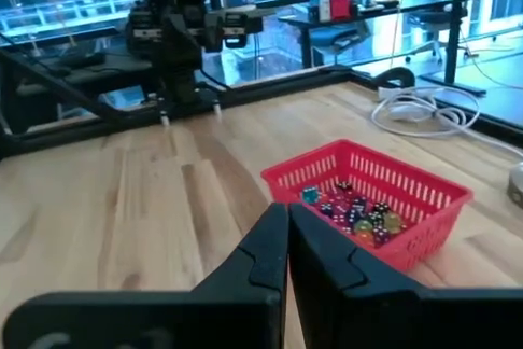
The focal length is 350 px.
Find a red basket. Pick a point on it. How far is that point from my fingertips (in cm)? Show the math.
Where the fingertips would meet: at (291, 213), depth ~ 10.9 cm
Red basket: at (424, 197), depth ~ 31.1 cm
Forward = object depth - fingertip depth = 31.1 - 10.9 = 20.2 cm
Right of the fingertips ~ 13.8 cm
Down from the fingertips ~ 2.0 cm
Straight-line distance = sqrt(forward**2 + right**2 + down**2) = sqrt(20.2**2 + 13.8**2 + 2.0**2) = 24.5 cm
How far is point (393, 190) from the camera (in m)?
0.339
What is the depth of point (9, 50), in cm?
60.8
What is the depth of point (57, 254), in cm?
36.6
